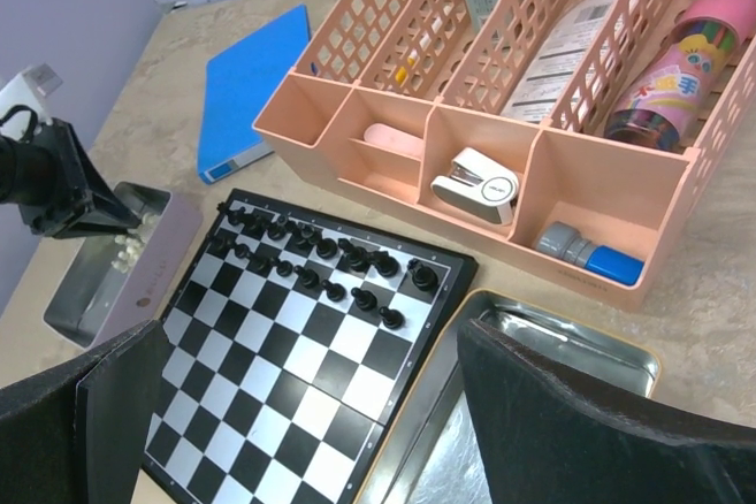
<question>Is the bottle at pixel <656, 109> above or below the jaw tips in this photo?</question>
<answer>above</answer>
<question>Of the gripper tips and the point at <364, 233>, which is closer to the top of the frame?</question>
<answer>the point at <364, 233></answer>
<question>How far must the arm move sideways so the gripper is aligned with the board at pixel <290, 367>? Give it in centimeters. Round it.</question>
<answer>2 cm left</answer>
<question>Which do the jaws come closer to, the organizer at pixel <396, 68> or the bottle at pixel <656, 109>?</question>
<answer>the bottle</answer>
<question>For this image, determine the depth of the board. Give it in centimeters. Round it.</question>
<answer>about 41 cm</answer>
